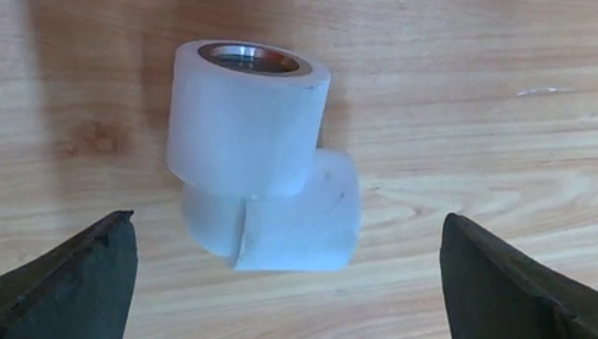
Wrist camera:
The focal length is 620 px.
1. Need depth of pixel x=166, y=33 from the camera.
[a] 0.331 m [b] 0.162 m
[b] 0.162 m
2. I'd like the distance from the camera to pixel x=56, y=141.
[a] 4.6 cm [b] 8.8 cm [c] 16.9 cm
[c] 16.9 cm
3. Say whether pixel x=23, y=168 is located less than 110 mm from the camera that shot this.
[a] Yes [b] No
[b] No
